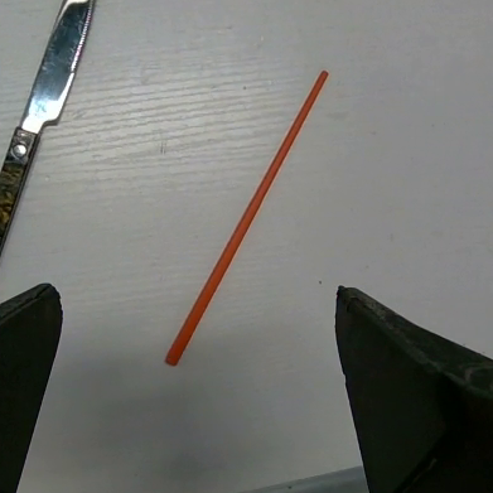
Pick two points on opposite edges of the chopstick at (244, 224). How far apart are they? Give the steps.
True size ~ 18.8 cm
Opposite edges: (169, 364), (326, 72)
Size in pixels = sqrt((326 - 169)**2 + (364 - 72)**2) = 332 px
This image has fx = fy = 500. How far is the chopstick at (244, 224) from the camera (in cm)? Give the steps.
Depth = focal length * true size / size in pixels = 500 * 18.8 / 332 = 28.3 cm
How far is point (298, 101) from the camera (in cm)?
28.3
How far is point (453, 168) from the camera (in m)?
0.298
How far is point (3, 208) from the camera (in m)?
0.257
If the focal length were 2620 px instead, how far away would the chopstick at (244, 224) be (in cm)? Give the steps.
Depth = focal length * true size / size in pixels = 2620 * 18.8 / 332 = 148.4 cm
